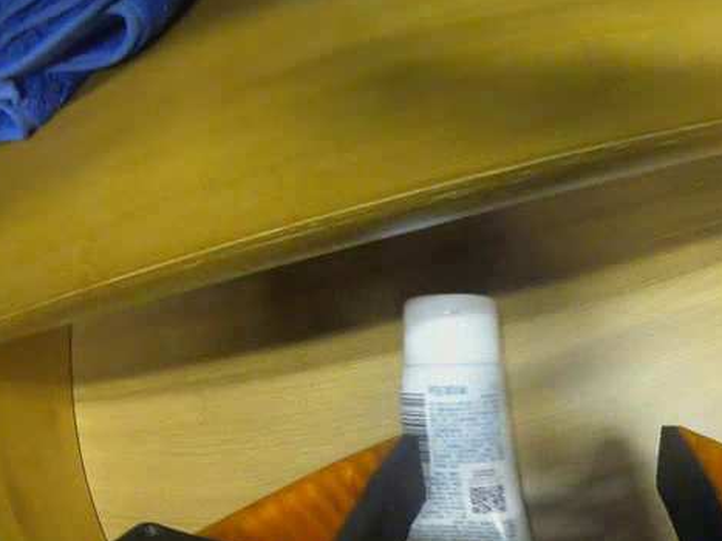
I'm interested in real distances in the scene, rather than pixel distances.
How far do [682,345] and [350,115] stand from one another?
0.142 m

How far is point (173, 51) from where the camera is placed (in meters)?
0.164

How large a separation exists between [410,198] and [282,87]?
0.198 ft

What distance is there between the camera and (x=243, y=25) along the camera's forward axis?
6.20 inches

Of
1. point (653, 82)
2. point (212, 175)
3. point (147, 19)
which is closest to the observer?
point (653, 82)

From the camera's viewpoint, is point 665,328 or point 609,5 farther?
point 665,328

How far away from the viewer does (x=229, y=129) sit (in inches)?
4.97

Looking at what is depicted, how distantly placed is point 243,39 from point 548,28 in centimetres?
9.9

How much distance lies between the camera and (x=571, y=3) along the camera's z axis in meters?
0.115

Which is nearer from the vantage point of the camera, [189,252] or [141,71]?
[189,252]

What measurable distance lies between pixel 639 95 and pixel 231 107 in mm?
104

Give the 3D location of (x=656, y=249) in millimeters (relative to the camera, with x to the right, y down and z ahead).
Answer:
(110, -9, 167)

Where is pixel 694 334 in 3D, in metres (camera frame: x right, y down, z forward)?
(0.117, 0.029, 0.151)

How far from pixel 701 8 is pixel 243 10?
156 mm

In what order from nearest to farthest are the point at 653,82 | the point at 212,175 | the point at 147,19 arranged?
1. the point at 653,82
2. the point at 212,175
3. the point at 147,19

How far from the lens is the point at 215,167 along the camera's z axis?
12.0 cm

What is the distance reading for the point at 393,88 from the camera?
11.4cm

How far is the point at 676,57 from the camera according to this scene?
92 millimetres

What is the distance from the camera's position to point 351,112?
0.113 metres

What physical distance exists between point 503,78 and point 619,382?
0.404ft

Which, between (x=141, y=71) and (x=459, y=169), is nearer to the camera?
(x=459, y=169)

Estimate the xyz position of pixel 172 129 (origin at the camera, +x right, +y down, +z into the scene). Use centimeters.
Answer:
(-5.8, -4.4, 13.6)

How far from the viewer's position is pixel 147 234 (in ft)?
0.383
